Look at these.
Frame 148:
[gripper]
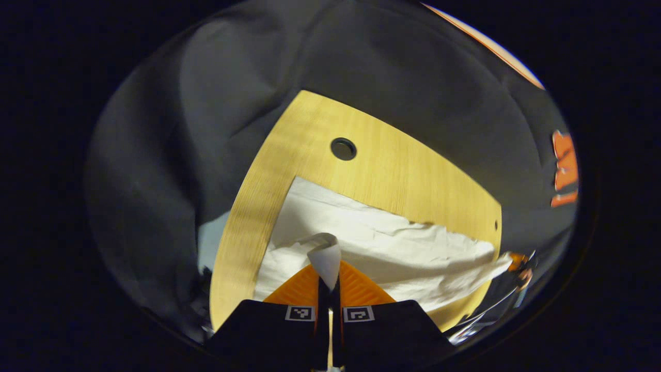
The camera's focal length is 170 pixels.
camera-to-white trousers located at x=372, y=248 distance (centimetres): 26
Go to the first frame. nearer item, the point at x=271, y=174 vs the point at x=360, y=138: point at x=271, y=174
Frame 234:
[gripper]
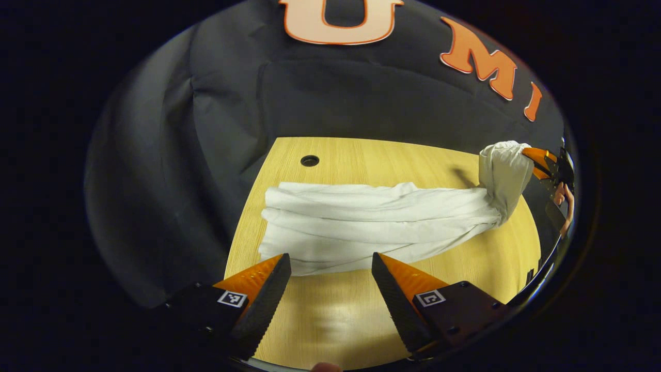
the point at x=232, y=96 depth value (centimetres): 34
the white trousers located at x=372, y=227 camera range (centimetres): 32
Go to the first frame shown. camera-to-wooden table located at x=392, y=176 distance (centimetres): 32
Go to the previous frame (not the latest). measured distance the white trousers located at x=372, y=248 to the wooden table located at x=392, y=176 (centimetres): 17
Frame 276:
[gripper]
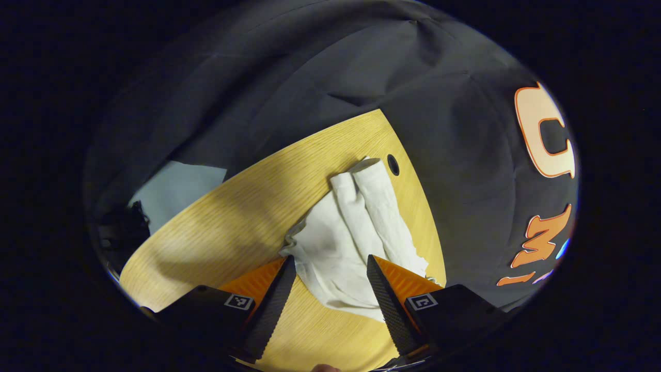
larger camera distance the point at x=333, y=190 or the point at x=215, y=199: point at x=333, y=190
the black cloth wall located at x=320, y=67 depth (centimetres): 25
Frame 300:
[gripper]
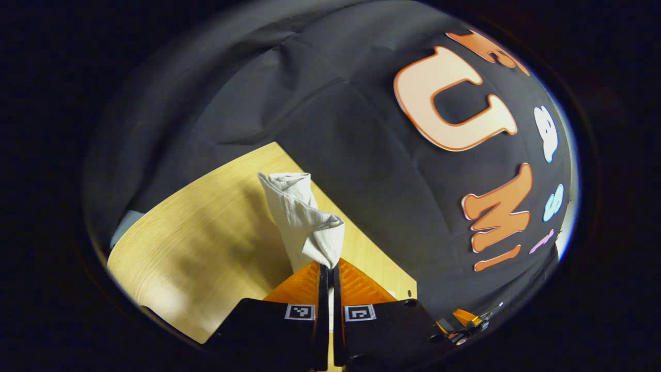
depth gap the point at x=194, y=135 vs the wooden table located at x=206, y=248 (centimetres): 10
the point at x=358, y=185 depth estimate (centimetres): 52
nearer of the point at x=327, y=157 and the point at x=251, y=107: point at x=251, y=107
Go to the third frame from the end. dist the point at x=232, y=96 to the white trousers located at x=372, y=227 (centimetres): 53
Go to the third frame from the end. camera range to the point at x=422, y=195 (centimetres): 37
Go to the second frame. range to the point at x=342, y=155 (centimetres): 50
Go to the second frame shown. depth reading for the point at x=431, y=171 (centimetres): 46
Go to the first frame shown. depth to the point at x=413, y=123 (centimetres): 33
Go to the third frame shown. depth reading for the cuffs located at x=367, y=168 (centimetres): 21
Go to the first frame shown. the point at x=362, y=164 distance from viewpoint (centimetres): 31
